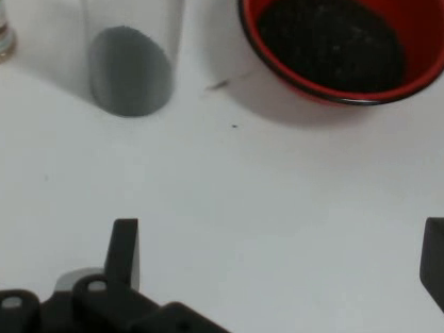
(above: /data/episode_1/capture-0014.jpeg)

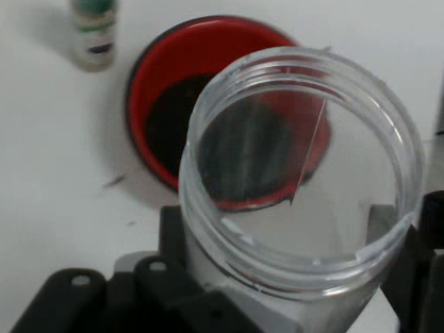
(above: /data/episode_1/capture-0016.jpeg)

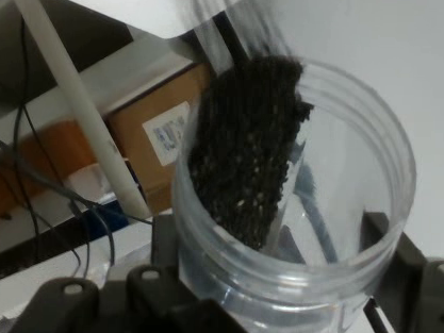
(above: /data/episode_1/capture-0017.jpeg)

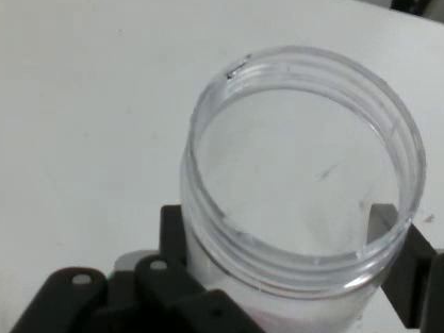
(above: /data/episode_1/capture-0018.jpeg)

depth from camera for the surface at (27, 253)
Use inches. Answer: Maybe 20.5 inches.
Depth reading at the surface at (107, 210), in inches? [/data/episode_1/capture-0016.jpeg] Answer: Estimated at 19.2 inches.
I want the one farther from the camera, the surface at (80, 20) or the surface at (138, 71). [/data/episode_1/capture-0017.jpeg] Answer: The surface at (80, 20), it's more distant.
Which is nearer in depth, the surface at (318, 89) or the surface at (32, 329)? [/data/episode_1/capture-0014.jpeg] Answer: The surface at (32, 329) is closer to the camera.
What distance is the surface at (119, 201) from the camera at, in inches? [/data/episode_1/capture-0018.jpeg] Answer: Close to 22.3 inches.
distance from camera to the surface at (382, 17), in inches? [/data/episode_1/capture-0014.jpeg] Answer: Approximately 20.0 inches.
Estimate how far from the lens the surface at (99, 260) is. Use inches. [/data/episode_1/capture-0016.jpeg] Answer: The depth is 18.7 inches.
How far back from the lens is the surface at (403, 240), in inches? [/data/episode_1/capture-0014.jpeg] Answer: Depth: 17.9 inches.
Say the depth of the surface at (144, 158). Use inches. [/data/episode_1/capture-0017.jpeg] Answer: Roughly 49.4 inches.
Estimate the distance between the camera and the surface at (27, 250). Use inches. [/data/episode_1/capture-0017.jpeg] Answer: It's 47.5 inches away.
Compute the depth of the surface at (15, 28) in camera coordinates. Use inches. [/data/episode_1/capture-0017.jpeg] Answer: 48.4 inches from the camera.
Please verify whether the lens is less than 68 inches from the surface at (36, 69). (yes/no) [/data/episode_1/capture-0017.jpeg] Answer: yes
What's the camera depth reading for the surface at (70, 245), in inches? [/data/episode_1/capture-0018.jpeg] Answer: Somewhere near 21.0 inches.
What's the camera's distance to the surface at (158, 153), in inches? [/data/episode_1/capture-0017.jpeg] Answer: Roughly 49.0 inches.
